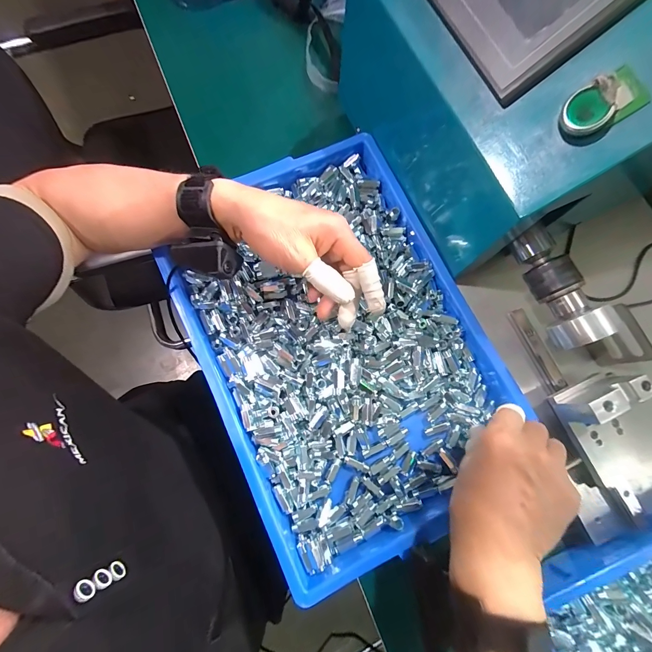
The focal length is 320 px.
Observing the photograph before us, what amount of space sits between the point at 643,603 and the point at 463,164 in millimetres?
496

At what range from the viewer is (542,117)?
233mm

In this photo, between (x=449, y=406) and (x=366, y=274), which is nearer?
(x=366, y=274)

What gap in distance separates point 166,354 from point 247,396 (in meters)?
0.90

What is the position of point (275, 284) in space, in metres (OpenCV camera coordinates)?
(-0.059, -0.048, 0.377)

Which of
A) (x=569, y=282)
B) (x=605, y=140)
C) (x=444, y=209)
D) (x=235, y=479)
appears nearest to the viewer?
(x=605, y=140)

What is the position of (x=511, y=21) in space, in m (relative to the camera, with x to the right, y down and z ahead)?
(0.134, -0.220, 0.233)

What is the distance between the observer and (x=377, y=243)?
389mm

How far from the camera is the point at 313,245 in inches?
10.91

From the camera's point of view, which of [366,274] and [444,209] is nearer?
[366,274]

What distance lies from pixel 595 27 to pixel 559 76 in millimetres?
29

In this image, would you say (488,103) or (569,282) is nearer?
(488,103)

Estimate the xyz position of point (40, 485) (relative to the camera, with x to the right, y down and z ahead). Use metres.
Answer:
(-0.270, 0.151, 0.304)

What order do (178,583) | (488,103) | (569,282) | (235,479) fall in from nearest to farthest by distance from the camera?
1. (488,103)
2. (569,282)
3. (178,583)
4. (235,479)

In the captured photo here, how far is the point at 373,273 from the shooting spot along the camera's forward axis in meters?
0.29

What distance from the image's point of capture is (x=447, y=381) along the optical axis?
1.199 ft

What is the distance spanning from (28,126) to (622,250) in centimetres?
112.2

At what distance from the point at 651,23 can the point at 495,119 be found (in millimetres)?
92

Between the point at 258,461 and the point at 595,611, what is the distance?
0.36m

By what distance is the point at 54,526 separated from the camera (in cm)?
30.3

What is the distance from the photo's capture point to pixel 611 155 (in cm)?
21.7

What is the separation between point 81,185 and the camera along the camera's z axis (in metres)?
0.30

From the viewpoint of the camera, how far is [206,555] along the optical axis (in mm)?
333
